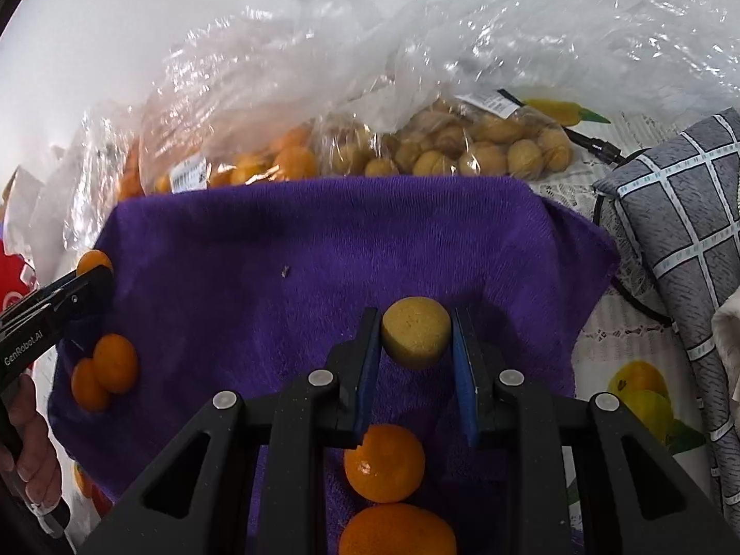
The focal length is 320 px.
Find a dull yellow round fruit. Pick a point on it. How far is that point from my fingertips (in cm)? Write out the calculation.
Where the fingertips would meet: at (418, 324), depth ≈ 12.9 cm
Dull yellow round fruit: at (416, 327), depth ≈ 10.6 cm
Forward = object depth - fingertip depth = 10.6 - 12.9 = -2.3 cm
Right of the fingertips ≈ -0.1 cm
Down from the fingertips ≈ -0.6 cm
Total distance = sqrt(forward^2 + right^2 + down^2) = sqrt((-2.3)^2 + (-0.1)^2 + (-0.6)^2) = 2.4 cm
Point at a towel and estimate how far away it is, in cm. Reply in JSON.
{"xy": [238, 287], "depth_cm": 16.4}
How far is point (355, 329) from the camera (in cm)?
14.4
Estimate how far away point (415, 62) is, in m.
0.131
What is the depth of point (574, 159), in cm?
18.0
